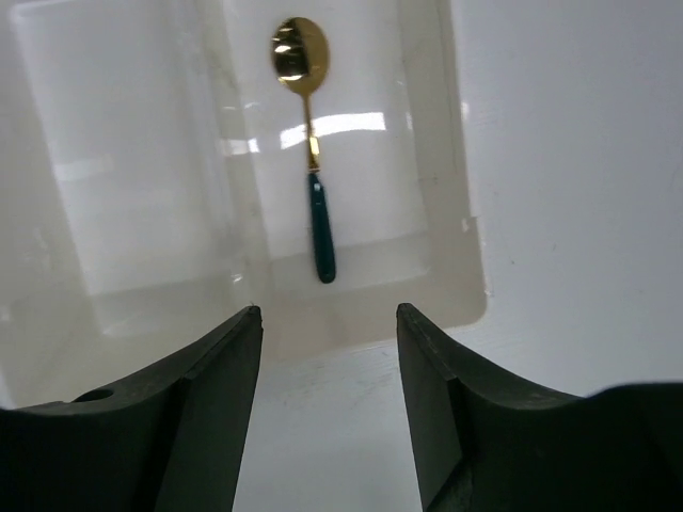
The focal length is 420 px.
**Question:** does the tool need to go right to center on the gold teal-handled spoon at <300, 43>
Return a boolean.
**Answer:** false

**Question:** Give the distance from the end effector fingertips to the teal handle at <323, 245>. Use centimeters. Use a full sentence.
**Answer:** The distance from the fingertips to the teal handle at <323, 245> is 16.2 cm.

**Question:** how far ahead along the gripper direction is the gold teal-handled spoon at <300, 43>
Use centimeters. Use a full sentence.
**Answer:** Along the tool axis, the gold teal-handled spoon at <300, 43> sits beyond the tool tip by 21.9 cm.

